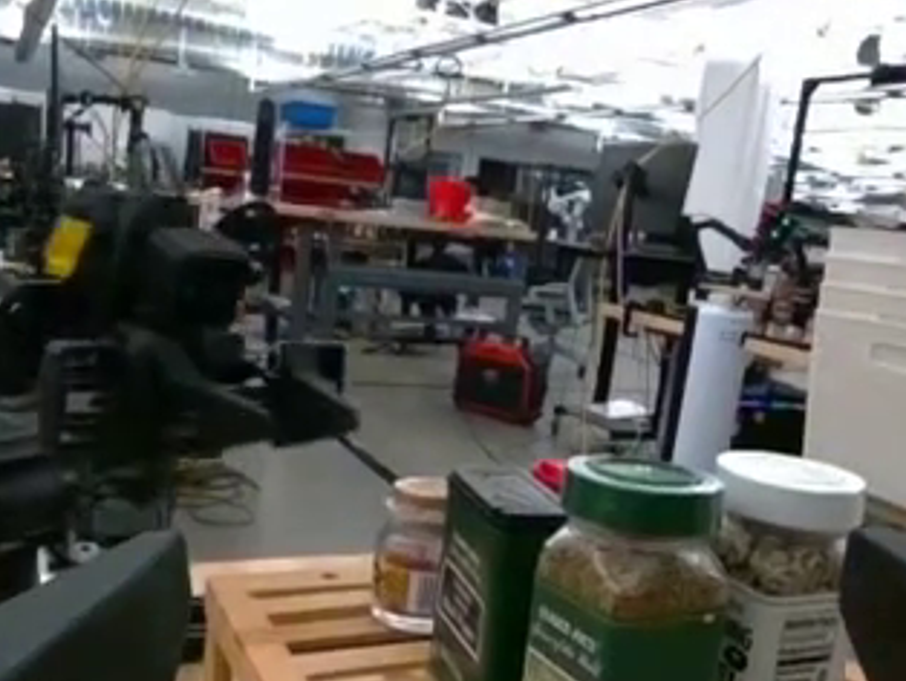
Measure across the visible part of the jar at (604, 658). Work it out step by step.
Real size ~ 5.1 cm
Edge pixels: (529, 649), (712, 671)
Apparent size = sqrt((712 - 529)**2 + (671 - 649)**2) = 184 px
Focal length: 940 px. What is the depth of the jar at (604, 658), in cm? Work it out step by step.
Distance from the camera = focal length * real size / apparent size = 940 * 5.1 / 184 = 26.1 cm
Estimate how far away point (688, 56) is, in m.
5.17
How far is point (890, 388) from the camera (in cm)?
114.0
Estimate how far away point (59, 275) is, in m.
0.53
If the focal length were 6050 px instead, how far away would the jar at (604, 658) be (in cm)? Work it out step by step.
Distance from the camera = focal length * real size / apparent size = 6050 * 5.1 / 184 = 167.7 cm
